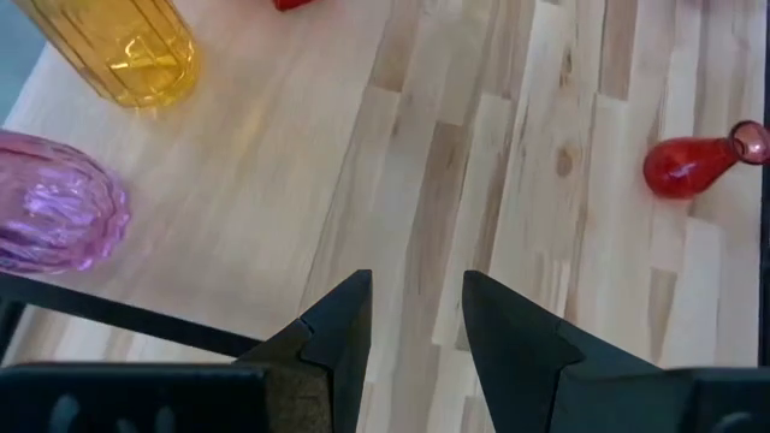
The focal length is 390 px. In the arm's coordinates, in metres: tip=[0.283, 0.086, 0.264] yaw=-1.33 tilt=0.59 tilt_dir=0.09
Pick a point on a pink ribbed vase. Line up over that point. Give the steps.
Pink ribbed vase: at (65, 215)
Going straight down, the gripper lands at: (370, 306)
Error right in the picture ≈ -0.155 m
Error up in the picture ≈ 0.038 m
Picture right, in the arm's axes = (cos(yaw), sin(yaw)) = (cos(-1.33), sin(-1.33)) = (0.238, -0.971)
Picture up, in the arm's axes = (-sin(yaw), cos(yaw)) = (0.971, 0.238)
Move = error right · picture right + error up · picture up = -0.155 · (0.238, -0.971) + 0.038 · (0.971, 0.238) = (0.000, 0.160) m
Goal = tip + move = (0.283, 0.086) + (0.000, 0.160) = (0.283, 0.246) m
Length of the move = √(0.000² + 0.160²) = 0.160 m
Lined up to begin with (within 0.02 m)? 0.160 ≥ 0.02, so no
